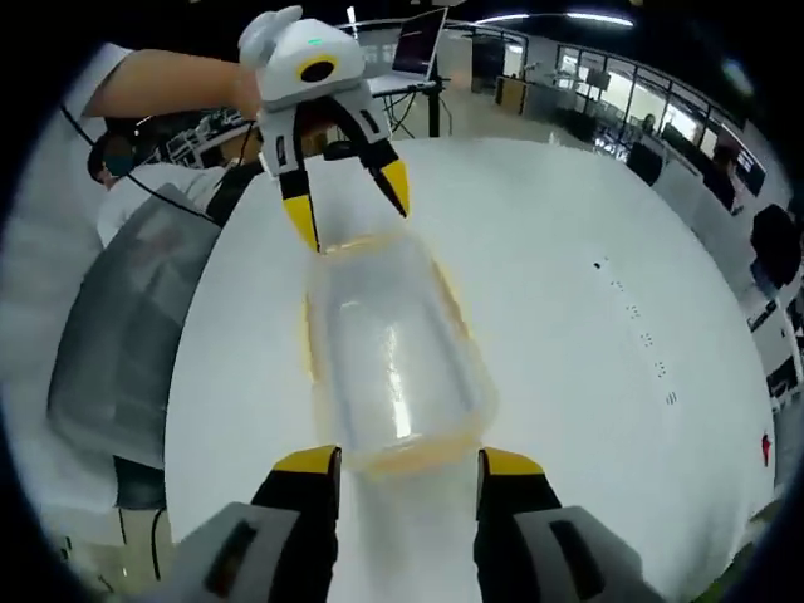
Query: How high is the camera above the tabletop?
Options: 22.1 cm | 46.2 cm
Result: 22.1 cm
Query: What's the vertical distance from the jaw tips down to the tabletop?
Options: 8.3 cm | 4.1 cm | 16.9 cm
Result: 8.3 cm
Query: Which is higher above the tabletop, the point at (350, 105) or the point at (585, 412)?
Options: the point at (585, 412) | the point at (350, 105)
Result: the point at (350, 105)
